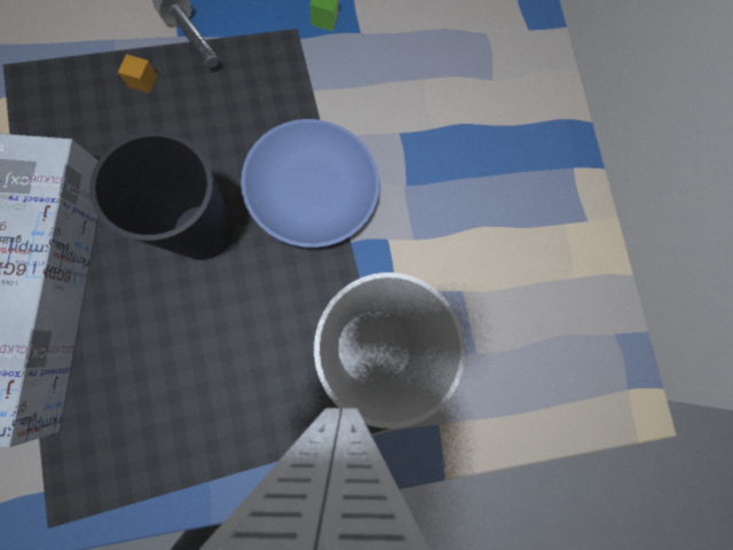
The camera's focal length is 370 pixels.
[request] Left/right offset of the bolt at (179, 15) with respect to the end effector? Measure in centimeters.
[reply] left 16.0
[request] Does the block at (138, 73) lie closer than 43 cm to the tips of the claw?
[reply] Yep
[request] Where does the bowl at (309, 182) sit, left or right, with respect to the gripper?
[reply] left
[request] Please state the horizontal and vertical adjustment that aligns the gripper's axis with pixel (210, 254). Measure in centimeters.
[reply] left 11.9, up 2.5
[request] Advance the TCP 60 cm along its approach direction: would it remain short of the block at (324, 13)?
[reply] Nope
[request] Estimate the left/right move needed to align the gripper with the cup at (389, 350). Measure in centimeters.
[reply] right 2.1
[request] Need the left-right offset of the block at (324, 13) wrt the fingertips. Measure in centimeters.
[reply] left 3.8
